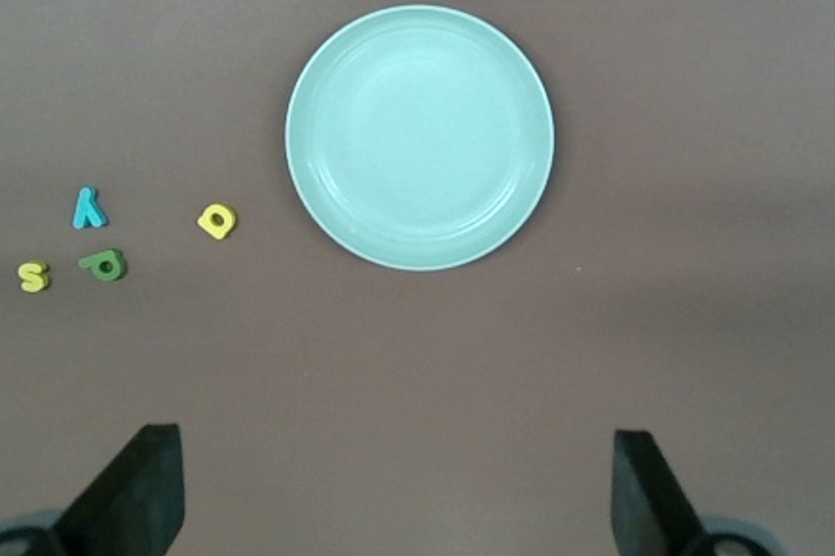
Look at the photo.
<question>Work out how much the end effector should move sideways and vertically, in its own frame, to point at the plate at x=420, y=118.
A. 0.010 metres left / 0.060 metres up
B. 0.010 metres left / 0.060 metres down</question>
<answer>A.</answer>
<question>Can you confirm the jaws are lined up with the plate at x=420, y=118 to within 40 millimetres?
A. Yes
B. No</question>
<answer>B.</answer>
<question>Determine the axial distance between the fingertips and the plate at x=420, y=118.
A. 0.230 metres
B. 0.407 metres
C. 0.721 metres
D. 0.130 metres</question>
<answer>B.</answer>
